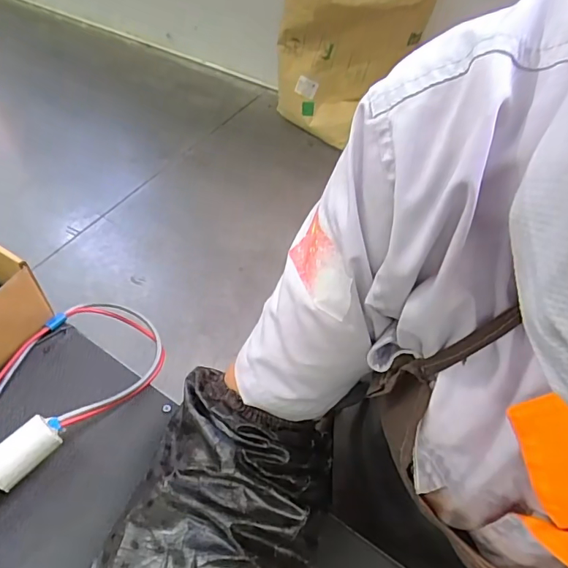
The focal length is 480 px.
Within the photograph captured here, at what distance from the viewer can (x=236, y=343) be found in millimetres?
1286

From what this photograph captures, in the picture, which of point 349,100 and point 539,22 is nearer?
point 539,22

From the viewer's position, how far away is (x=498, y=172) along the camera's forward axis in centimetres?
18.3

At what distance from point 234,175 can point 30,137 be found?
2.537 feet

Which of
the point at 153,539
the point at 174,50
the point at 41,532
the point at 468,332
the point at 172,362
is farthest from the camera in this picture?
the point at 174,50

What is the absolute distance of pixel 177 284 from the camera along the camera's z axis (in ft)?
4.685

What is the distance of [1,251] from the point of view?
0.401m

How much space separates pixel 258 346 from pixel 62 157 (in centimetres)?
172.0

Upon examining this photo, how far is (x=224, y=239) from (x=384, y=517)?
1.238m

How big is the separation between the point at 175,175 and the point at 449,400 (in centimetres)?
171.3

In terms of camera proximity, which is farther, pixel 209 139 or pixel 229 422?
pixel 209 139

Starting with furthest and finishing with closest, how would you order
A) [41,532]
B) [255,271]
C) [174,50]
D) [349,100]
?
[174,50]
[349,100]
[255,271]
[41,532]

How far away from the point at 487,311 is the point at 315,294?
0.088m

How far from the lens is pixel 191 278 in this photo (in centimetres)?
144.3

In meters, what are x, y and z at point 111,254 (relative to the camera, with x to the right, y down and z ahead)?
(-0.549, -0.093, 1.489)

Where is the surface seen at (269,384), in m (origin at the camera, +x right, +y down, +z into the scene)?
(-0.010, 0.067, 0.320)

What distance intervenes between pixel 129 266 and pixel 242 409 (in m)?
1.222

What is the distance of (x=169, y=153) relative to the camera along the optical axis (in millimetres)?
1812

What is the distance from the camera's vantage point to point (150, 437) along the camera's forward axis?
15.57 inches

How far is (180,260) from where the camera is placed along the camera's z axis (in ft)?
4.920

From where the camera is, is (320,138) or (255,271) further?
(320,138)

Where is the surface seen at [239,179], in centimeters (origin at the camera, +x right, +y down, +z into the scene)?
(-17.9, -41.4, 188.3)

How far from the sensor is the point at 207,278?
56.53 inches
